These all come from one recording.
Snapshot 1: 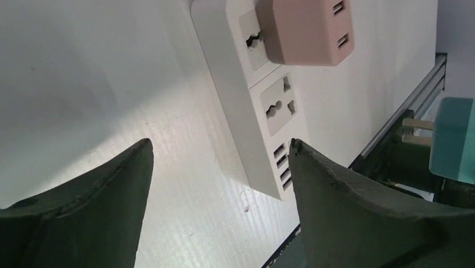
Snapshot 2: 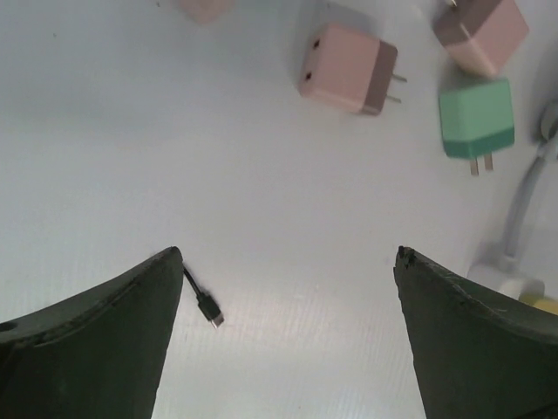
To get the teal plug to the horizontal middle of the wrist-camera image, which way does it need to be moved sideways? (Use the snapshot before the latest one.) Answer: left
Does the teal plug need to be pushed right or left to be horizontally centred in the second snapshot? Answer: left
